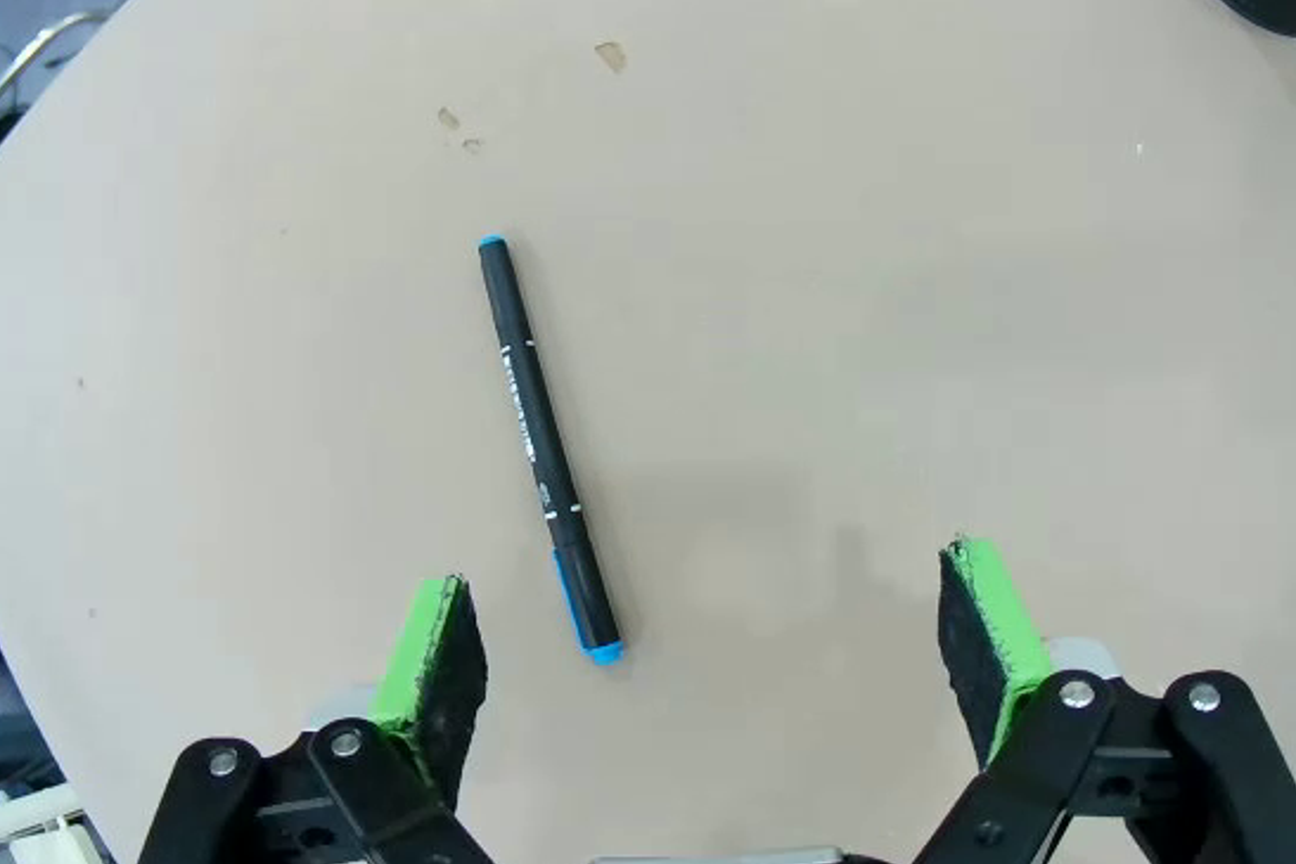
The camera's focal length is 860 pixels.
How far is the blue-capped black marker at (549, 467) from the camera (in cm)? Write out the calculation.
Physical size ≈ 13.0 cm
Endpoints: (484, 239), (606, 662)
Size in the image = √((606 − 484)² + (662 − 239)²) = 440 px
Depth = focal length × physical size ÷ size in the image = 860 × 13.0 ÷ 440 = 25.4 cm
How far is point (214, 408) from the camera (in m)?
0.274
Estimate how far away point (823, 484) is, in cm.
23.9
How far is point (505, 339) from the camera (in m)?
0.250
